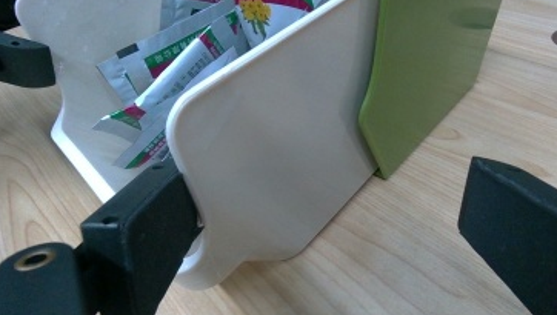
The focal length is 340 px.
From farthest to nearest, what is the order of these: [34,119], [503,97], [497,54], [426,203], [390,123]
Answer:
[34,119] → [497,54] → [503,97] → [426,203] → [390,123]

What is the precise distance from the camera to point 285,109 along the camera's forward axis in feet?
0.302

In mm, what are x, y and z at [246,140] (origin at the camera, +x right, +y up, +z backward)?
(-8, 4, -87)

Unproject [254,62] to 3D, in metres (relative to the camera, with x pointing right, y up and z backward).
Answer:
(-0.005, 0.022, -0.077)

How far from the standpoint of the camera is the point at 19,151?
26.3 centimetres

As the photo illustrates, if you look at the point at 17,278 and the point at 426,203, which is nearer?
the point at 17,278

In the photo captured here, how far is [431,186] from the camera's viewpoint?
184 mm

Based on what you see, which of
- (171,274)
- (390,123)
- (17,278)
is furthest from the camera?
(390,123)

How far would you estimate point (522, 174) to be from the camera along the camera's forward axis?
0.257 ft

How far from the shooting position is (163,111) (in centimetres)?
16.3

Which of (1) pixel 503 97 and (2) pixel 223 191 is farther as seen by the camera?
(1) pixel 503 97

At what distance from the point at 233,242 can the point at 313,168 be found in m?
0.049

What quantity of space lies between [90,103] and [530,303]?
20.5cm

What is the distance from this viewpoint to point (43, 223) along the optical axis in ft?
0.684

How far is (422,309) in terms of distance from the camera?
0.462 ft

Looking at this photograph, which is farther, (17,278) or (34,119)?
(34,119)

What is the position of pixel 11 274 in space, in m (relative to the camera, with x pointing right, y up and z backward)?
(-0.043, -0.019, -0.055)

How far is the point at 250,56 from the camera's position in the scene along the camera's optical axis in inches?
3.01

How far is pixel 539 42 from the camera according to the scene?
0.268 meters

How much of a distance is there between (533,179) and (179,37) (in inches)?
6.81

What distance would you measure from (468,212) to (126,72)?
17.3cm

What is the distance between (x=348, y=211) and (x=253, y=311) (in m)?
0.071

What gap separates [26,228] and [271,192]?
18.2 cm
